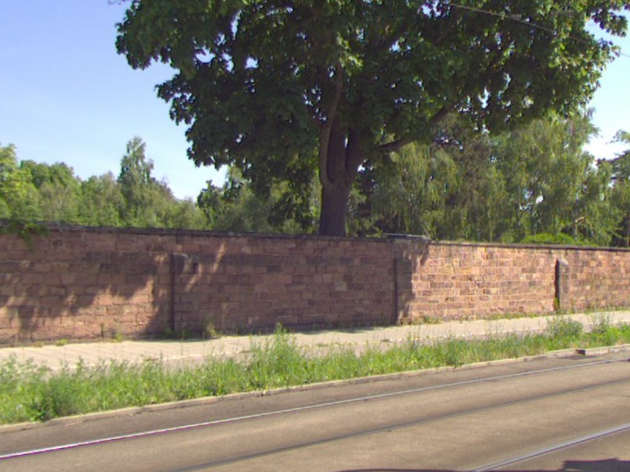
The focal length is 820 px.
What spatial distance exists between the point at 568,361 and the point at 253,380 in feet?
19.0

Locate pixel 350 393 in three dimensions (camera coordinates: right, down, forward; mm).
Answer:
(424, 1786, 9586)

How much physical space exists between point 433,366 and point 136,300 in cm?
621

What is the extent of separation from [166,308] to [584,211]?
4135cm

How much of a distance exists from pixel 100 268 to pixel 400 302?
7.75 meters

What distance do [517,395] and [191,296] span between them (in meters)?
8.18

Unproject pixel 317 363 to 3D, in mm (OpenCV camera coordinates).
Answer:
(47, 1641, 10844)

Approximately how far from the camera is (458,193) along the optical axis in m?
62.9

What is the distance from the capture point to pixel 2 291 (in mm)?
13629

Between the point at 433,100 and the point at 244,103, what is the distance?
391 centimetres

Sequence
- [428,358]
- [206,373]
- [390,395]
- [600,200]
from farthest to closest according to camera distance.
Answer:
1. [600,200]
2. [428,358]
3. [206,373]
4. [390,395]

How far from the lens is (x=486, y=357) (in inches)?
495

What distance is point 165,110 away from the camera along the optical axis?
1666 centimetres

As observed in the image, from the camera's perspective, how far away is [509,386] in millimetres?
9853

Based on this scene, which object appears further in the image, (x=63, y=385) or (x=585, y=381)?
(x=585, y=381)

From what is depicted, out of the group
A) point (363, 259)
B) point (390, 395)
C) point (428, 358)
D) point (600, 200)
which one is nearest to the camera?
point (390, 395)

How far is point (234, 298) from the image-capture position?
54.6 feet

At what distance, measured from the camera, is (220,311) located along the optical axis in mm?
16414

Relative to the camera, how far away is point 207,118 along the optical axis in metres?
16.5

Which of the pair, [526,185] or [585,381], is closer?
[585,381]

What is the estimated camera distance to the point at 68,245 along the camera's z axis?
47.3ft

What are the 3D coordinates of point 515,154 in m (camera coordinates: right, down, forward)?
(14.96, -5.81, 60.42)

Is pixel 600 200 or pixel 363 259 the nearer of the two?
pixel 363 259
